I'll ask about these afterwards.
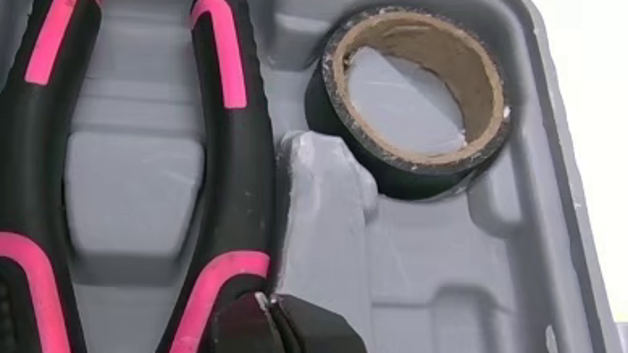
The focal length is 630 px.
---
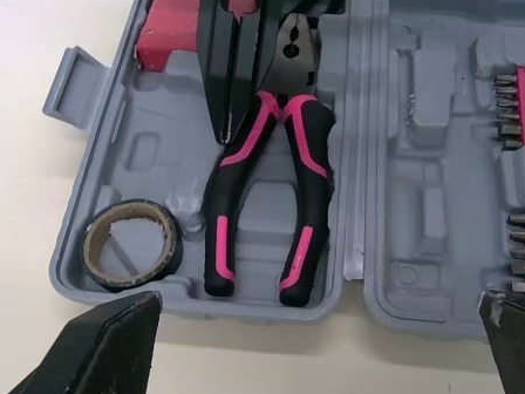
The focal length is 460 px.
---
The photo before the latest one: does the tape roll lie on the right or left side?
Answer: Right
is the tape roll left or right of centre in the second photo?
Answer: Left
